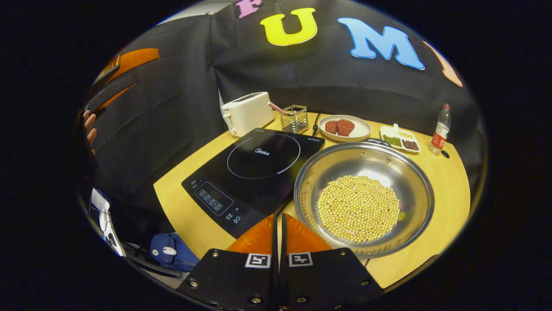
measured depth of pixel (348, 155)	0.283 m.
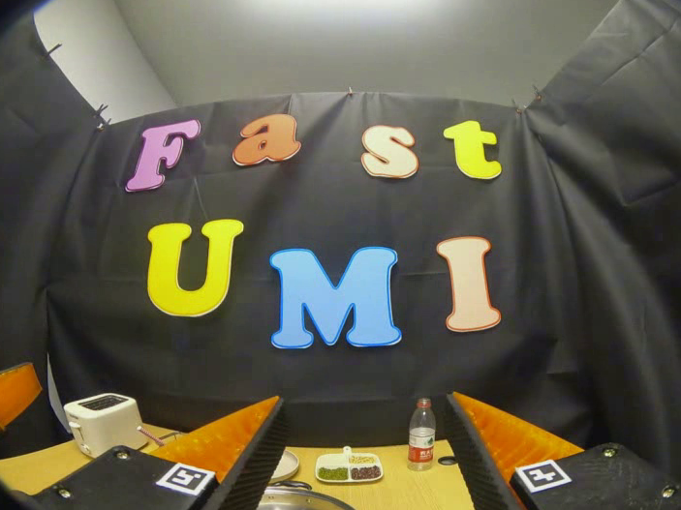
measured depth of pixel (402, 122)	1.055 m.
